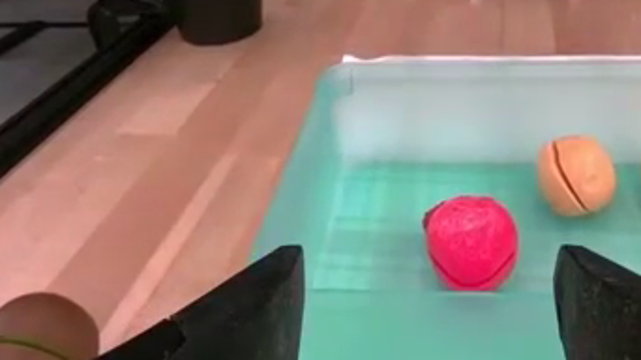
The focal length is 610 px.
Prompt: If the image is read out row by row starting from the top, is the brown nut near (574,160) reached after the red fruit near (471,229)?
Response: no

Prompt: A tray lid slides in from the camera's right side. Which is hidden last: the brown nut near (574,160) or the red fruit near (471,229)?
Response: the red fruit

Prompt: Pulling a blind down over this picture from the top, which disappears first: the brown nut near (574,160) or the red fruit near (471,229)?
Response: the brown nut

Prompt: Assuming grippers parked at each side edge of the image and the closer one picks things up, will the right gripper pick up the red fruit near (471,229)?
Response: yes

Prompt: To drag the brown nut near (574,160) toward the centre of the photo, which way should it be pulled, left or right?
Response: left

